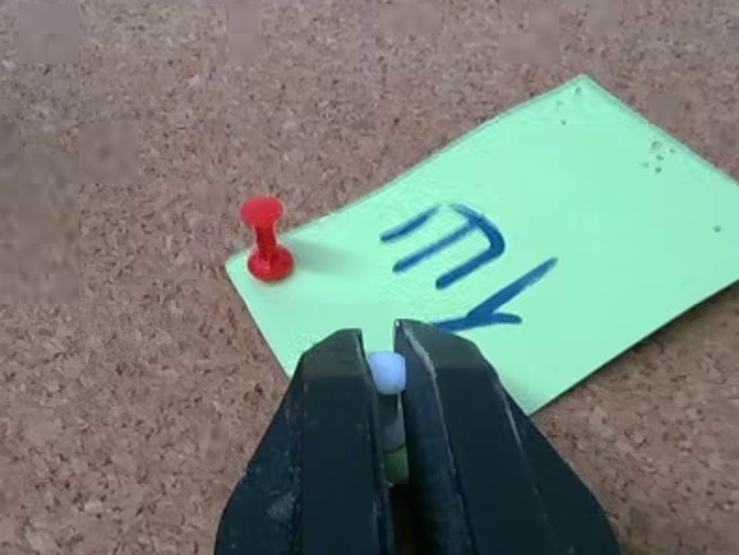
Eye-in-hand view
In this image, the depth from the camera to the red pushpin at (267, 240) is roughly 12.0 cm.
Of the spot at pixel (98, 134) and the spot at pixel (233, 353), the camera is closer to the spot at pixel (233, 353).
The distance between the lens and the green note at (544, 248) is 12.4 cm.
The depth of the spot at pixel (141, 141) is 15.4 cm.
